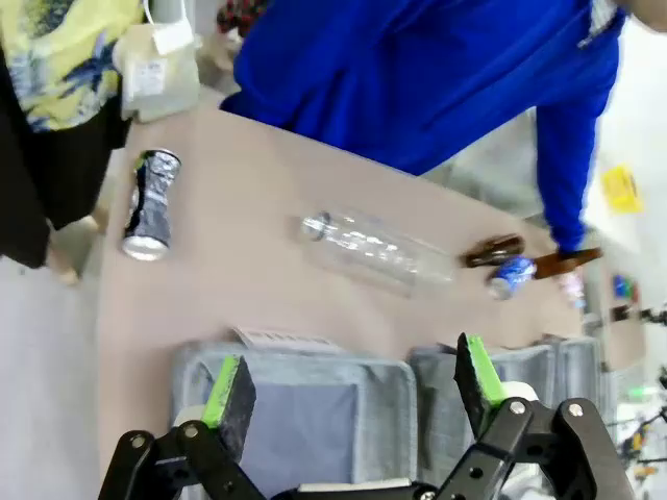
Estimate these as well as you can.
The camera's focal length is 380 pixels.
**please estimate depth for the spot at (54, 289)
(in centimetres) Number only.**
95.5

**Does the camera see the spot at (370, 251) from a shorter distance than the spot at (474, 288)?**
Yes.

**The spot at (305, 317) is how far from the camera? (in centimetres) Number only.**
47.7

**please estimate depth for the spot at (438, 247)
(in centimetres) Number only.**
65.4

